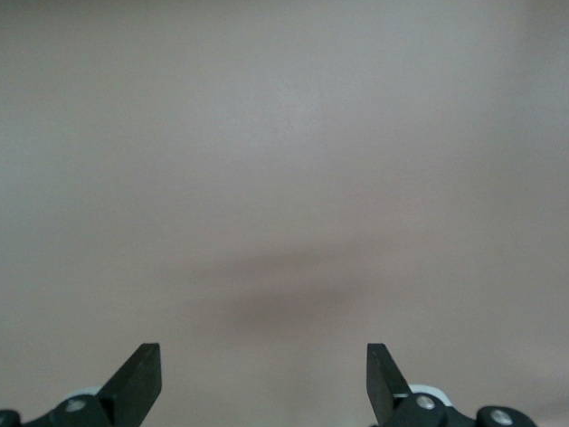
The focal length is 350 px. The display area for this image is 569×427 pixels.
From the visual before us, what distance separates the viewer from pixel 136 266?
632 millimetres

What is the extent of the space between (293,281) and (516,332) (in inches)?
17.02

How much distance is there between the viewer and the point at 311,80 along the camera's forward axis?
1.938 feet

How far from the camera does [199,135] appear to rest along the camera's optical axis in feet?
1.976

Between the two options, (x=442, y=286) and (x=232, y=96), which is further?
(x=442, y=286)

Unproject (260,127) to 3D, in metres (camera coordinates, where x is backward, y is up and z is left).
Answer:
(-0.600, 0.147, 0.042)

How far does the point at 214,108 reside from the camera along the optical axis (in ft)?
1.956

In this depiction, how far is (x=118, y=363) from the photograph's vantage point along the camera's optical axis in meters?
0.656

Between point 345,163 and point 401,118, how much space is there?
4.81 inches

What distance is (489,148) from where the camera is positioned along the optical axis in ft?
1.985

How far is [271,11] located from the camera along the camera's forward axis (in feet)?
1.891

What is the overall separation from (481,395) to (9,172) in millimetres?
960

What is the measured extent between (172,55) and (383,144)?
0.386 meters

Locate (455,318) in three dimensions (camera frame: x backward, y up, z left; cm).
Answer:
(-64.5, -19.6, -31.8)

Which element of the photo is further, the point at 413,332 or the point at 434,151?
the point at 413,332

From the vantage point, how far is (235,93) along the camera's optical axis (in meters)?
0.593

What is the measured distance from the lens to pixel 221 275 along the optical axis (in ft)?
2.081

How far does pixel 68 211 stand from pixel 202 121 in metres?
0.287

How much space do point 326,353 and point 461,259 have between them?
304mm

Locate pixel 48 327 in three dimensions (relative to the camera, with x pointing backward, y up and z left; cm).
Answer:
(-64.7, -21.3, 43.9)
